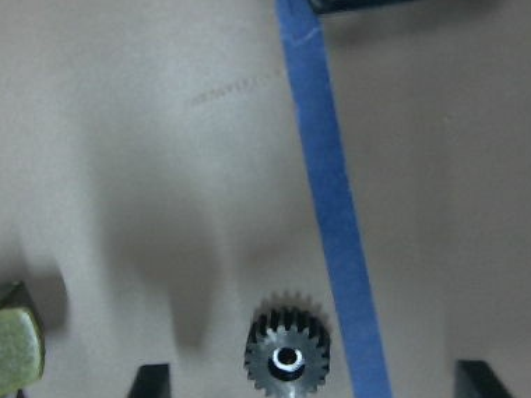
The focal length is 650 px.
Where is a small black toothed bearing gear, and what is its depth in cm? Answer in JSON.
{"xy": [287, 351], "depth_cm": 16.5}
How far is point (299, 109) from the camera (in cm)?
16.0
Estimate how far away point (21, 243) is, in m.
0.171
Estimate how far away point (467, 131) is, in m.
0.159
